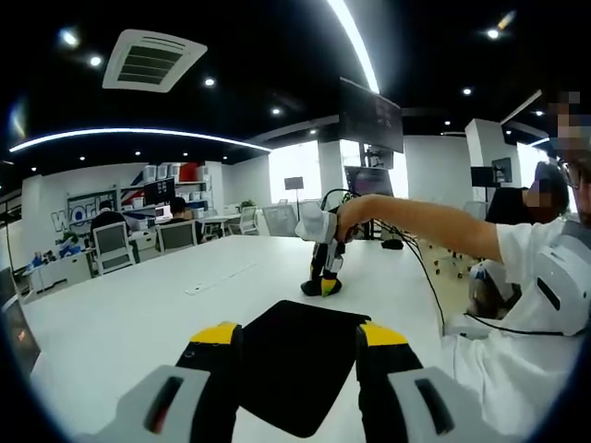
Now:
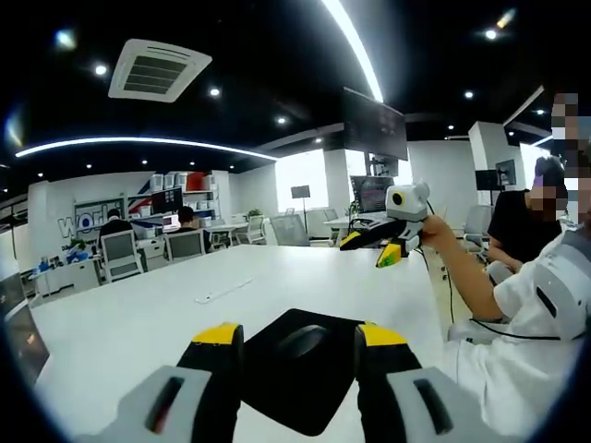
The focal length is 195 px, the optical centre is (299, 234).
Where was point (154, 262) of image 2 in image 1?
[146, 254]
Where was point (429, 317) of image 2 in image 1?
[425, 310]
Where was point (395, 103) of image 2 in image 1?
[392, 95]
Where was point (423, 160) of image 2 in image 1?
[419, 154]
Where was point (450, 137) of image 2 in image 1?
[446, 132]
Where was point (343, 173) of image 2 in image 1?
[337, 165]
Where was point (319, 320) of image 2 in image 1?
[312, 312]
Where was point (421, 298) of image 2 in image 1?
[416, 291]
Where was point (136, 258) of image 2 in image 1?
[128, 250]
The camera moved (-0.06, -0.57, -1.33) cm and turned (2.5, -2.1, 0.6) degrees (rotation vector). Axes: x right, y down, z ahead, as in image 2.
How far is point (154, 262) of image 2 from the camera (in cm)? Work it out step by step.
Match in image 1: (146, 254)
Lens distortion: too large to triangulate
Depth by eye ~ 202.5 cm
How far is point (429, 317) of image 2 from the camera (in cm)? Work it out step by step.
Match in image 1: (425, 310)
Lens distortion: too large to triangulate
Depth by eye ~ 30.8 cm
